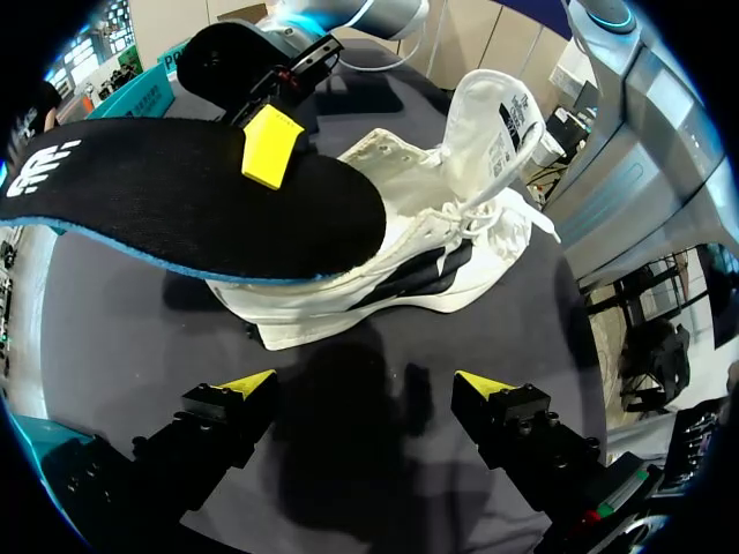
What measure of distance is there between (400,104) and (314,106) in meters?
0.146

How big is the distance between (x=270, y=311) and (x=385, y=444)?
13.8cm

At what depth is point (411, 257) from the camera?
0.131 metres

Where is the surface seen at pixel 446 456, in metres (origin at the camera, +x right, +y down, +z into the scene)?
(0.068, 0.150, 0.164)

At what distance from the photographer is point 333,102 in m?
0.325

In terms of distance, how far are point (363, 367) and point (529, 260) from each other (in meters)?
0.225

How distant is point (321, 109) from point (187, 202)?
1.160 feet

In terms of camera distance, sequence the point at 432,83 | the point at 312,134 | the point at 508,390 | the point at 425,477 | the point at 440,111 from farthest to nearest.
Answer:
the point at 432,83 > the point at 440,111 > the point at 312,134 > the point at 425,477 > the point at 508,390

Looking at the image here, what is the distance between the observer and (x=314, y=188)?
0.382 feet

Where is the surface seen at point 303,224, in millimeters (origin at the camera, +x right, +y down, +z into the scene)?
(-28, -26, 103)

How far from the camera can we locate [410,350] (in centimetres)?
19.6

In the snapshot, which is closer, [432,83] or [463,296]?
[463,296]

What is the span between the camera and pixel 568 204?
0.451m

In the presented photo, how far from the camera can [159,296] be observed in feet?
0.612

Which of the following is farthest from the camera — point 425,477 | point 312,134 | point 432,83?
point 432,83

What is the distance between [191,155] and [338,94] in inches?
15.60

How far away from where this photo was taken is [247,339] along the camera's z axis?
18.5 centimetres

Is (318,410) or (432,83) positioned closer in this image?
(318,410)

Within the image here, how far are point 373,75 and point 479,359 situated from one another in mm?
561

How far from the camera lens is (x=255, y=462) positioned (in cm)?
14.7

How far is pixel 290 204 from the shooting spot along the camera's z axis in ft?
0.333

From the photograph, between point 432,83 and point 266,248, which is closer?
point 266,248

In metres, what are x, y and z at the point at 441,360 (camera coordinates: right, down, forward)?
(0.064, 0.067, 0.195)
